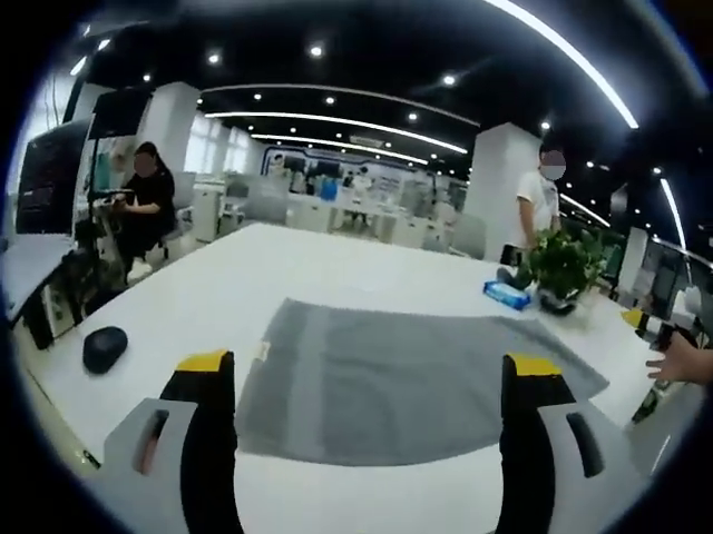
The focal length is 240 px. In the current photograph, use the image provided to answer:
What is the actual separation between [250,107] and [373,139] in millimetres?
3053

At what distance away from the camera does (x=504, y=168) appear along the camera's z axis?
2919 mm

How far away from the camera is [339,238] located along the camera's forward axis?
1108mm

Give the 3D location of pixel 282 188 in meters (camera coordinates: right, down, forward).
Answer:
(-0.895, -0.724, 2.333)

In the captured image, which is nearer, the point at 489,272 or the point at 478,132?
the point at 489,272

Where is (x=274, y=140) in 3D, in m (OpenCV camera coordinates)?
(-2.362, -2.977, 5.223)

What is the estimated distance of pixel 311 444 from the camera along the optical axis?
18.1cm

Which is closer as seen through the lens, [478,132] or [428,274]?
[428,274]

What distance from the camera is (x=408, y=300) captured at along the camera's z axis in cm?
58.8

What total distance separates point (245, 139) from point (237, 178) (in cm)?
401.7

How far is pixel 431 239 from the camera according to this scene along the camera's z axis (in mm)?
3091

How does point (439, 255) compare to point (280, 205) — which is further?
point (280, 205)

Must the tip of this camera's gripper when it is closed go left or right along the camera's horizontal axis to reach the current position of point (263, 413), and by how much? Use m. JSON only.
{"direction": "left", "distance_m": 0.113}

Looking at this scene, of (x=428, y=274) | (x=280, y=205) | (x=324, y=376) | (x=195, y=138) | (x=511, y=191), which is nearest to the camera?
(x=324, y=376)

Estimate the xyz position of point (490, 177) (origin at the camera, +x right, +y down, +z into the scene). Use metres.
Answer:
(1.982, -1.266, 3.258)

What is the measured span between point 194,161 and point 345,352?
19.122 ft

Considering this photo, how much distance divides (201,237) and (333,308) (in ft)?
9.84

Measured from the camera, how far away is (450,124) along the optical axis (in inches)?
161.40

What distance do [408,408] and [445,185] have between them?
18.712 feet

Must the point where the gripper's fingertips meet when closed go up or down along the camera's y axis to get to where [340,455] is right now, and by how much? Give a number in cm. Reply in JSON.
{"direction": "down", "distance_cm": 15.1}

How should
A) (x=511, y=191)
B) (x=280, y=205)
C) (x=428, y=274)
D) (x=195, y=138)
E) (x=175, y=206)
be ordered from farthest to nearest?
(x=195, y=138) > (x=511, y=191) > (x=280, y=205) > (x=175, y=206) > (x=428, y=274)

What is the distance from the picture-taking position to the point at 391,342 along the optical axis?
400 mm

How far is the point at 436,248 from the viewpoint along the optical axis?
295.9 centimetres

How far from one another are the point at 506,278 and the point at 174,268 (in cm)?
107.0

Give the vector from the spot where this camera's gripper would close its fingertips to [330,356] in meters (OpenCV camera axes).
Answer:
(-0.053, 0.102, 0.210)

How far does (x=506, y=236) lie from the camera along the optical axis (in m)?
2.81

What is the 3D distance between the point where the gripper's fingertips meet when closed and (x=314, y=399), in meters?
0.18
